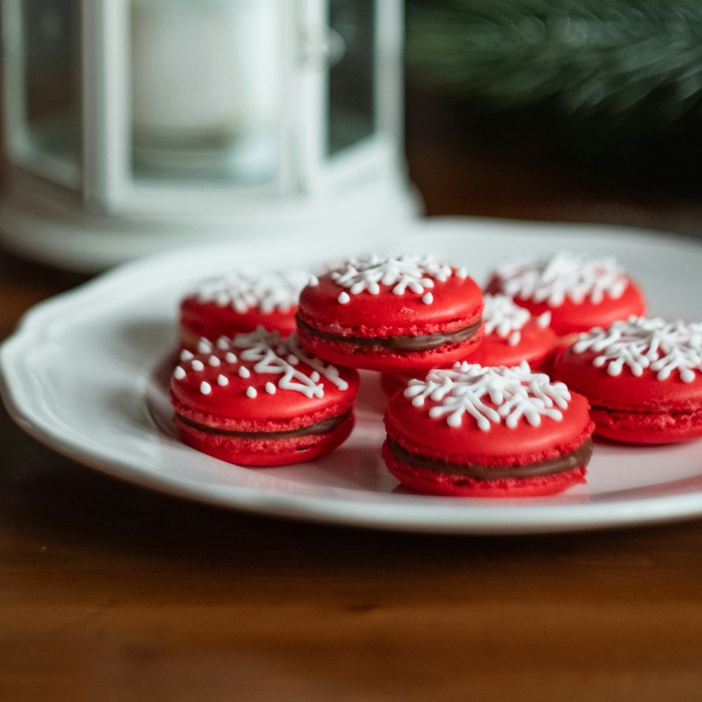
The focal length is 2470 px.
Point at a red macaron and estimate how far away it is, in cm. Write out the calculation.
Pixel: (487, 434)
Opposite edges: (387, 431), (591, 437)
Size in pixels = √((591 - 387)² + (437 - 431)²) = 204 px
Real size ≈ 5.0 cm
Distance = focal length × real size / size in pixels = 2470 × 5.0 / 204 = 60.5 cm
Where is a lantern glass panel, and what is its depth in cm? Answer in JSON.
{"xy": [48, 27], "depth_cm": 80.0}
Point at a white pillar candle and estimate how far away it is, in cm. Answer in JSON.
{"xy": [204, 60], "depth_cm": 77.4}
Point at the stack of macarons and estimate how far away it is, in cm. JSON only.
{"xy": [446, 369], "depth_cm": 63.5}
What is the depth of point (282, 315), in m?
0.681
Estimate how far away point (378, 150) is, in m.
0.811
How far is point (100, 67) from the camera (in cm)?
76.0
